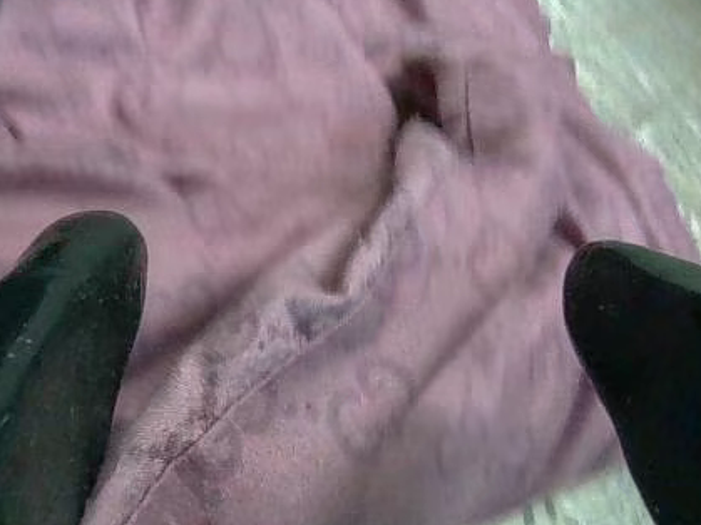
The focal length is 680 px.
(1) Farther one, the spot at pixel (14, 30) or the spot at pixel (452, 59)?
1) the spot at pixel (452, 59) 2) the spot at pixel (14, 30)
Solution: 1
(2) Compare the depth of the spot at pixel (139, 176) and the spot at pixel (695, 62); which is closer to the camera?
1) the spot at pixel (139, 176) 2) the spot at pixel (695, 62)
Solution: 1
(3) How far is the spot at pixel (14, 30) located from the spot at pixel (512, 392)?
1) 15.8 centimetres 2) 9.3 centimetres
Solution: 1
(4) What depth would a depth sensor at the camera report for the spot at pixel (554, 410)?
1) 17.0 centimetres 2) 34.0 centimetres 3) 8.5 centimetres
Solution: 1
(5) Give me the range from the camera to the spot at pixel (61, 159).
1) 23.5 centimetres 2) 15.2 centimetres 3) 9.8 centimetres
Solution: 2
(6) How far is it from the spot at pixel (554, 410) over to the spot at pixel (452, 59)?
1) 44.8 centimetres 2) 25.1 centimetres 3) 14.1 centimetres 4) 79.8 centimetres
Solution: 3
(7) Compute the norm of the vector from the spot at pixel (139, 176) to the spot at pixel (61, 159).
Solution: 1.9 centimetres
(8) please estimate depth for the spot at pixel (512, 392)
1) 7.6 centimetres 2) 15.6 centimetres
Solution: 2
